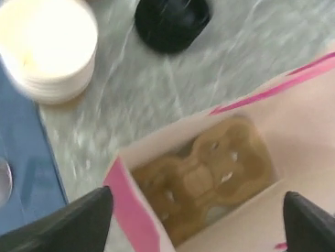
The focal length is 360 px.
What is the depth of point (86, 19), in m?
0.341
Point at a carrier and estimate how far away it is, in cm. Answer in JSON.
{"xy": [195, 175], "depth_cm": 45.2}
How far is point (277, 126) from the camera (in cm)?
44.9
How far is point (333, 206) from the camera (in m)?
0.281
